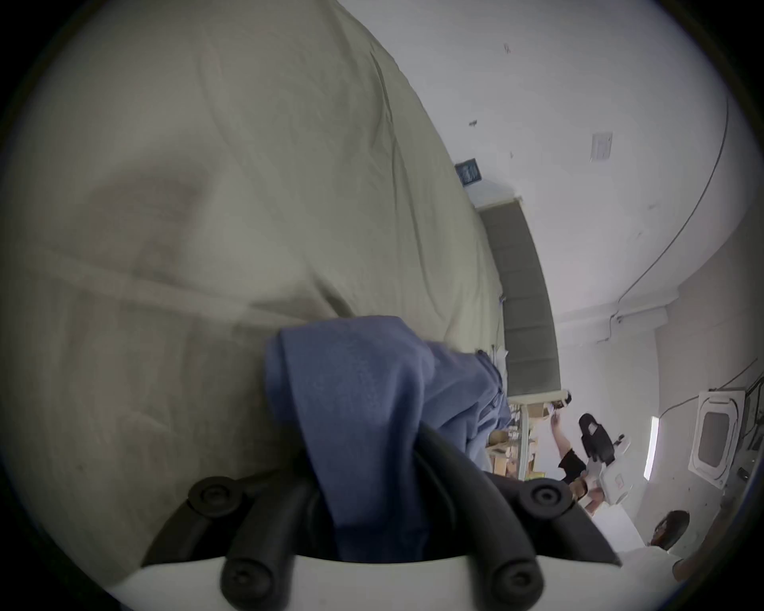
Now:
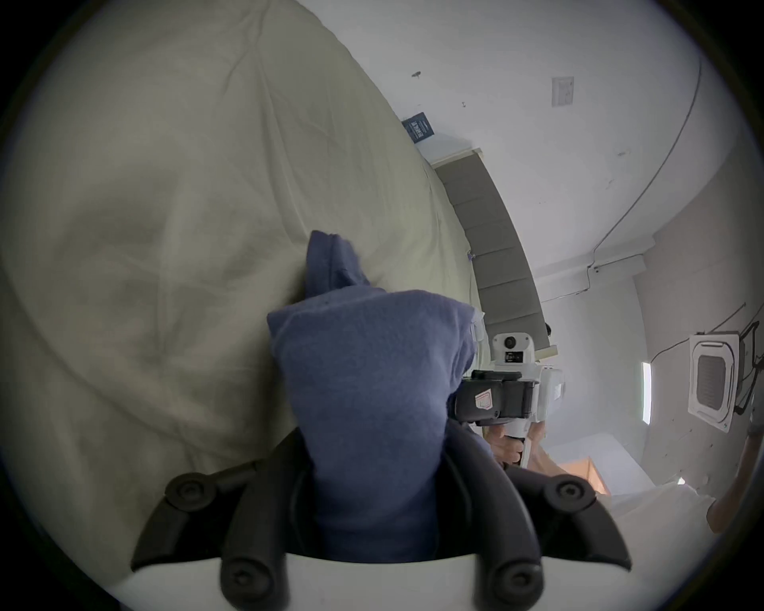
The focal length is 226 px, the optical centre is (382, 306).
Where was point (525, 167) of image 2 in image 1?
[561, 216]
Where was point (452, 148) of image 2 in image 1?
[496, 194]
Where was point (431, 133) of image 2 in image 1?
[479, 178]
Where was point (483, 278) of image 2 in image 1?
[510, 320]
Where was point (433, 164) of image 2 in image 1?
[477, 208]
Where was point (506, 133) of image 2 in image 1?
[547, 184]
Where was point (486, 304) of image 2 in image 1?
[509, 344]
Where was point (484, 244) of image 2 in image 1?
[515, 289]
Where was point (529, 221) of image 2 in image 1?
[559, 267]
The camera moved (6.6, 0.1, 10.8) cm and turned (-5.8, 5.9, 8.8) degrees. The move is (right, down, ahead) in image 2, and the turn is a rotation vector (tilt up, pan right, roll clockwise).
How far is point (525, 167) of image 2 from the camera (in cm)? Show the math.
Same point in image 1: (561, 216)
Lens distortion: too large to triangulate
Depth by eye ≈ 124.3 cm
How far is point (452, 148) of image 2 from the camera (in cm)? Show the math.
Same point in image 1: (496, 194)
Lens distortion: too large to triangulate
Depth by eye ≈ 110.6 cm
